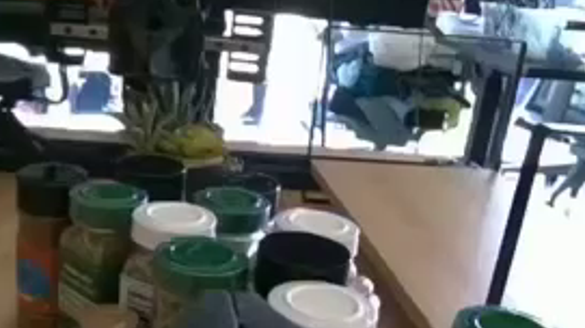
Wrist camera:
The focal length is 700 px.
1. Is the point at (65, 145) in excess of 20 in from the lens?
Yes
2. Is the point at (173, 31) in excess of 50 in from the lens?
No
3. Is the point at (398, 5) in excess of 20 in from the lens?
Yes
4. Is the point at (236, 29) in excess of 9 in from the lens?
Yes
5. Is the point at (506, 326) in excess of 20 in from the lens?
No
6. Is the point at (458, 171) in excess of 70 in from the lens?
No
